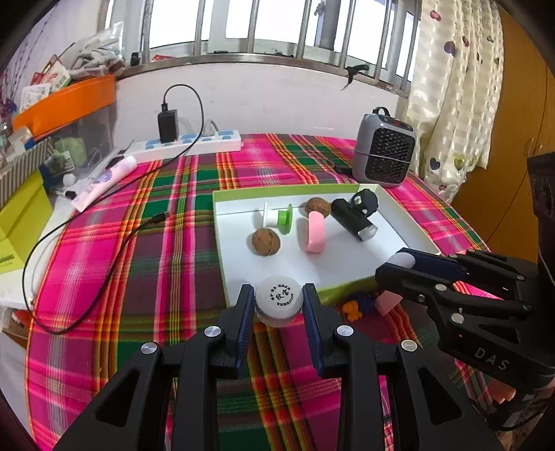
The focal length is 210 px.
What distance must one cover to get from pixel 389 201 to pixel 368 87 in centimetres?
50.5

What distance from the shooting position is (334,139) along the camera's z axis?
547 millimetres

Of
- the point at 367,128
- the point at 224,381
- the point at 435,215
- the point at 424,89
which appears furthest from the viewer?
the point at 424,89

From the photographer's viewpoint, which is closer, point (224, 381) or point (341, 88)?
point (224, 381)

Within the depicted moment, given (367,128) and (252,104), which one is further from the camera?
(252,104)

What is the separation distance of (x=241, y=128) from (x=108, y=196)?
0.40 m

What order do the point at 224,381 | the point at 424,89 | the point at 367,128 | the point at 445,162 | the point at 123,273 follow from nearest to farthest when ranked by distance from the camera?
1. the point at 224,381
2. the point at 123,273
3. the point at 367,128
4. the point at 424,89
5. the point at 445,162

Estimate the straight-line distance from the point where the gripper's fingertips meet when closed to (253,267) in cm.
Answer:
7.6

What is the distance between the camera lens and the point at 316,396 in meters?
0.12

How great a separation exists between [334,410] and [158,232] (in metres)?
0.25

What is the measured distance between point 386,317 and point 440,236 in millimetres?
210

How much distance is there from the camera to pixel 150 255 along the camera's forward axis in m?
0.20

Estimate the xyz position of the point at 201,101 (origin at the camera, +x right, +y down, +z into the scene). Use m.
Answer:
(-0.195, -0.342, 0.443)

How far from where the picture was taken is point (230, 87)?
448 millimetres

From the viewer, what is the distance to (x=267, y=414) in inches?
4.38

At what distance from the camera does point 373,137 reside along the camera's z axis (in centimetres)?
29.4

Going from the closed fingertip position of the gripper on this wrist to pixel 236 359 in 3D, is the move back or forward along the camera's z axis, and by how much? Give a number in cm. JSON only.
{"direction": "back", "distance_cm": 6.4}

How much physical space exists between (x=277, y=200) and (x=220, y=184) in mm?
100

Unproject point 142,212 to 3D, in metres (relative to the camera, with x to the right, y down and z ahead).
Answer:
(-0.181, -0.032, 0.245)

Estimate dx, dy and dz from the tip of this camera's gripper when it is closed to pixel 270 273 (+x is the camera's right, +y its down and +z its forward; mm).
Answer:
(-6, 1, 70)

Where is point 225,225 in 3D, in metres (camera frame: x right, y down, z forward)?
(-0.060, -0.012, 0.240)

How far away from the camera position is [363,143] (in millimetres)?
310

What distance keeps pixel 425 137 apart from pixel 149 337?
3.026 feet

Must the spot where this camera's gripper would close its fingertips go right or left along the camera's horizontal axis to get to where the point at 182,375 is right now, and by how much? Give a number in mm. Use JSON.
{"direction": "left", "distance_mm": 30}

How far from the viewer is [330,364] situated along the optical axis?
65 millimetres

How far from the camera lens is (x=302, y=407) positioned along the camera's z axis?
0.382ft
